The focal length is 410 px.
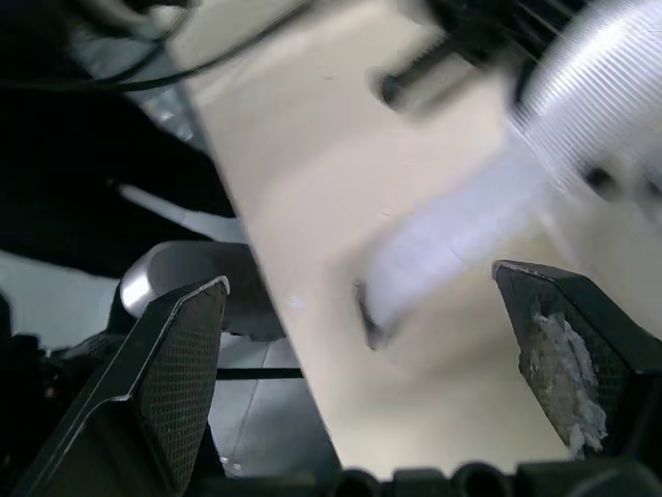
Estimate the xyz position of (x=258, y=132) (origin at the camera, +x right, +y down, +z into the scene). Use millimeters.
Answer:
(-43, -68, 234)

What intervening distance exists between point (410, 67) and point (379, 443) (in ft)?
0.464

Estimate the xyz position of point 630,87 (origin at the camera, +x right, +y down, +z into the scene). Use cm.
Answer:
(7.0, -3.8, 9.4)

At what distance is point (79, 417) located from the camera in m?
0.057

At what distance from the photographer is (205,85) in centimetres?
27.2

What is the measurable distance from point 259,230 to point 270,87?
0.098m

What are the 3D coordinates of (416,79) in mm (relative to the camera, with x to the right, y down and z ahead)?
(33, -68, 160)

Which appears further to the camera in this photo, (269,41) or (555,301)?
(269,41)

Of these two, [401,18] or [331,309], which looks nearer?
[331,309]

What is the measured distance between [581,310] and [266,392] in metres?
0.903

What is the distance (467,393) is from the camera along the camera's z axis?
13.5 cm

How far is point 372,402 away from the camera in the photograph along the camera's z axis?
0.147m

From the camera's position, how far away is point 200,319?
0.281 ft

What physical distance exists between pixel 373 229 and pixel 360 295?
0.099ft

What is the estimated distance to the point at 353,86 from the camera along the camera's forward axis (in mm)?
218

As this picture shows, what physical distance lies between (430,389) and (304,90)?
17.5cm

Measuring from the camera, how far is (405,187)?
179 millimetres

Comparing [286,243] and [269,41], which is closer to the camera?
[286,243]

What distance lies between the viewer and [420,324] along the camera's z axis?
0.151 metres

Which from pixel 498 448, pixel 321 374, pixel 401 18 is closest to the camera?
pixel 498 448

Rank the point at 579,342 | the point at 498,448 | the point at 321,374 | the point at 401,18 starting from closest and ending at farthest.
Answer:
the point at 579,342 → the point at 498,448 → the point at 321,374 → the point at 401,18

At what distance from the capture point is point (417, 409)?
140 mm

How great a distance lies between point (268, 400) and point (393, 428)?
81.2 centimetres
